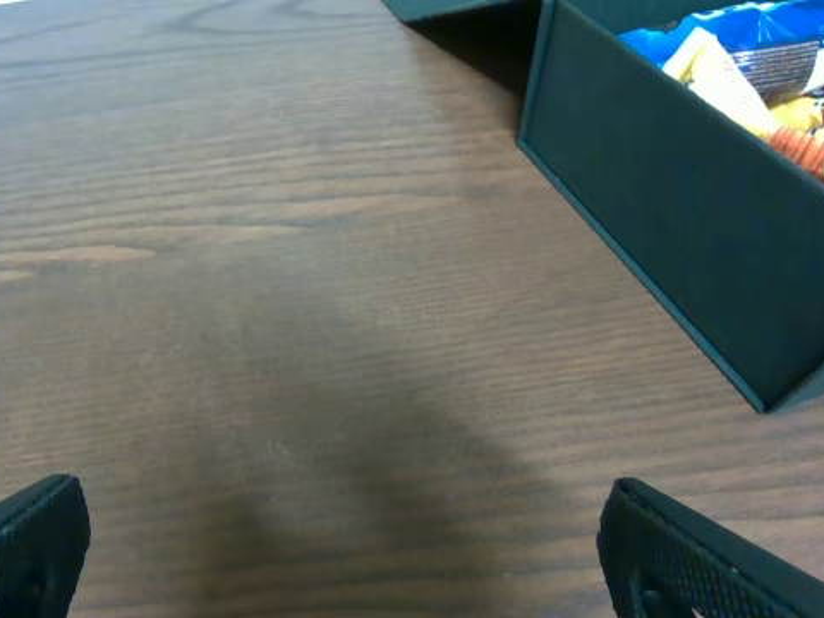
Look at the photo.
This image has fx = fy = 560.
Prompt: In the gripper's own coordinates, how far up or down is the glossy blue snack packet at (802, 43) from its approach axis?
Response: Go 7.1 cm up.

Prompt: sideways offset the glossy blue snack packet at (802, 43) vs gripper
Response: 20.7 cm to the right, roughly.

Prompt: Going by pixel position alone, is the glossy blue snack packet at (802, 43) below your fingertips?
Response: No.

